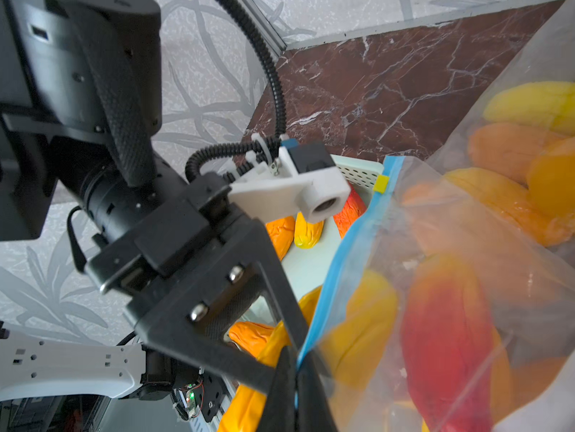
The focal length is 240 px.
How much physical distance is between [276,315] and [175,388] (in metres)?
0.502

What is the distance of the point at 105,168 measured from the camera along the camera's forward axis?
14.0 cm

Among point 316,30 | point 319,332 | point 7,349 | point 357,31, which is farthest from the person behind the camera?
point 316,30

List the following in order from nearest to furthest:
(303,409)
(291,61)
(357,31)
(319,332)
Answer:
(303,409), (319,332), (357,31), (291,61)

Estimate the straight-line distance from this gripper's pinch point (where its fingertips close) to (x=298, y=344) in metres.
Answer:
0.004

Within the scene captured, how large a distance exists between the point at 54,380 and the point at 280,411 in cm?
41.7

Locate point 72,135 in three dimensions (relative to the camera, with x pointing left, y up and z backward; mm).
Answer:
(103, 36, -119)

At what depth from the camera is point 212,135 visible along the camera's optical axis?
2.353 feet

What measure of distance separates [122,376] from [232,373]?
1.379ft

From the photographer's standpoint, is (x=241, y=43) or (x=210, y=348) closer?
(x=210, y=348)

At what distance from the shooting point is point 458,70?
35.9 cm

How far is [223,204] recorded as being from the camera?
11.9 centimetres

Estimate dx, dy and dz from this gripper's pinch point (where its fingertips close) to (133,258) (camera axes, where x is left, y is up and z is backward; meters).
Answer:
(0.064, 0.035, -0.003)

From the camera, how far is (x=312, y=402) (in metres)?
0.066

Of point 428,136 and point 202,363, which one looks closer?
point 202,363

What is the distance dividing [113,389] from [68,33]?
0.465 m

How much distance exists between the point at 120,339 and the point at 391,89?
3.093ft

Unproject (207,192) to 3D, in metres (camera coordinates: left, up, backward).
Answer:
(0.037, 0.010, -0.114)

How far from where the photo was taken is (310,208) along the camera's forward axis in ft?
0.524

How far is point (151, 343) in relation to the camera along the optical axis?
89mm

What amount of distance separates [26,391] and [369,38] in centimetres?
74.6

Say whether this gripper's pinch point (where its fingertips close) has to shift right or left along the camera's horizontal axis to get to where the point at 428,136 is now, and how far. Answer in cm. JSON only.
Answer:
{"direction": "right", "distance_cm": 21.0}

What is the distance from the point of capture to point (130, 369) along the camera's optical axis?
40.7 centimetres

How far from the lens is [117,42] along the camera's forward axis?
0.103 meters

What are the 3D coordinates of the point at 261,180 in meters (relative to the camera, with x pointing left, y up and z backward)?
(0.016, 0.020, -0.150)

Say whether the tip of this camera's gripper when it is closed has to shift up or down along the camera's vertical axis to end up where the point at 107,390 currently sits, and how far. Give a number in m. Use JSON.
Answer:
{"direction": "down", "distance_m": 0.197}

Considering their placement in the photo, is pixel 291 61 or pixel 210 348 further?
pixel 291 61
